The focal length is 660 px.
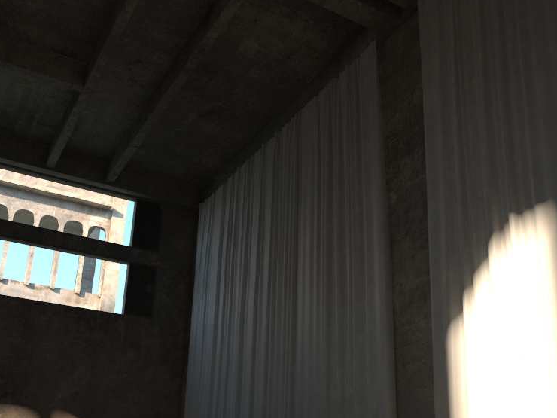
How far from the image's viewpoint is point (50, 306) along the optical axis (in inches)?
606

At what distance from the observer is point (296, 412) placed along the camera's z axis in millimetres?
10773

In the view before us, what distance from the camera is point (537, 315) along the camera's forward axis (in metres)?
6.93

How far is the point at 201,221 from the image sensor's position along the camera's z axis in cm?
1716

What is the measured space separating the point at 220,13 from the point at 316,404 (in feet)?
21.5

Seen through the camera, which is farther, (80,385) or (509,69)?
(80,385)

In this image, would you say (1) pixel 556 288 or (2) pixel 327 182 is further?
(2) pixel 327 182

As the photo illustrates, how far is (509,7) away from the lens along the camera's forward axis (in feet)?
28.3

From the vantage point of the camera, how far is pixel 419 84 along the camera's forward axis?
33.7 feet

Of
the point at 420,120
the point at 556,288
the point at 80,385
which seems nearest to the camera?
the point at 556,288

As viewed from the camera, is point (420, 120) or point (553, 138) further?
point (420, 120)

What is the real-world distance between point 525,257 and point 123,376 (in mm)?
11068

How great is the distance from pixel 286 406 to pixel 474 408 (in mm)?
4469

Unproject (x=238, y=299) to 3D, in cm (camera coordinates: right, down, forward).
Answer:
(-84, 192, 1395)

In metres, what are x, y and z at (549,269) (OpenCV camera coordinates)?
(2.91, 0.64, 6.94)

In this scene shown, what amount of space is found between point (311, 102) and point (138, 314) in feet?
23.1

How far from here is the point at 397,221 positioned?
990 cm

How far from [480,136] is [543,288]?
2.32 meters

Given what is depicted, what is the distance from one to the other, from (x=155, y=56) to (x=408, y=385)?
26.5 ft

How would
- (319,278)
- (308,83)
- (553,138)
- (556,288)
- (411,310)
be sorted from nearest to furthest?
1. (556,288)
2. (553,138)
3. (411,310)
4. (319,278)
5. (308,83)

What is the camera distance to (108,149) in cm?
1651

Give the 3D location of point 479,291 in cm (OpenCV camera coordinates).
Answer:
(240, 99, 775)

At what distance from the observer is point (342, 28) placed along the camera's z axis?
12.3 m
